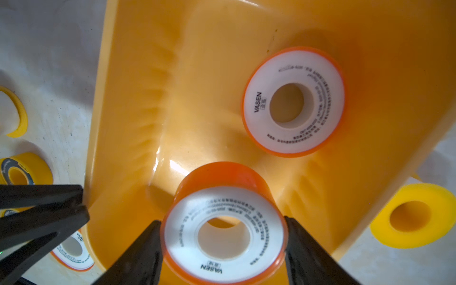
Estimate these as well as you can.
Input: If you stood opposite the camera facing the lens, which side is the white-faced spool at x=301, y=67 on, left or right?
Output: left
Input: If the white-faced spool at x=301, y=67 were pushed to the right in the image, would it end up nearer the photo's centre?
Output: no
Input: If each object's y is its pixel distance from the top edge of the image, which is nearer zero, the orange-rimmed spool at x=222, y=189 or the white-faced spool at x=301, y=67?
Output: the white-faced spool
